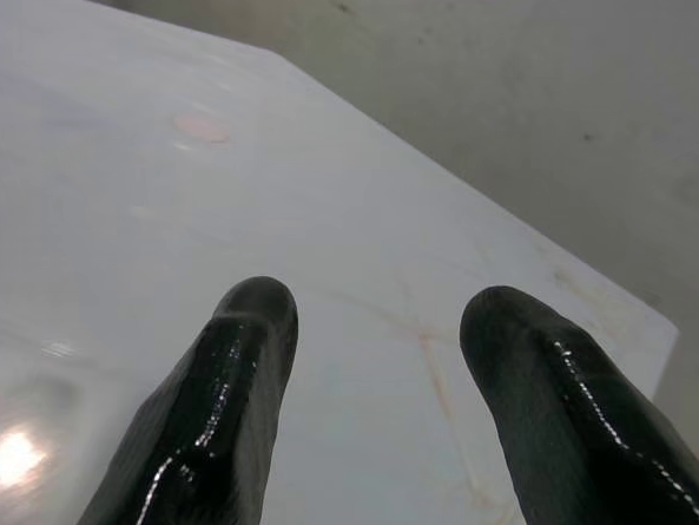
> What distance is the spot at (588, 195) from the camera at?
0.858 meters.
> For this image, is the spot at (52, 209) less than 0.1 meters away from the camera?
No.
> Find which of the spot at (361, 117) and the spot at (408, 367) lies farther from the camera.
The spot at (361, 117).
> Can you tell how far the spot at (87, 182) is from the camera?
0.287 meters.
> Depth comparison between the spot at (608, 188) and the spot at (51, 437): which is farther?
The spot at (608, 188).
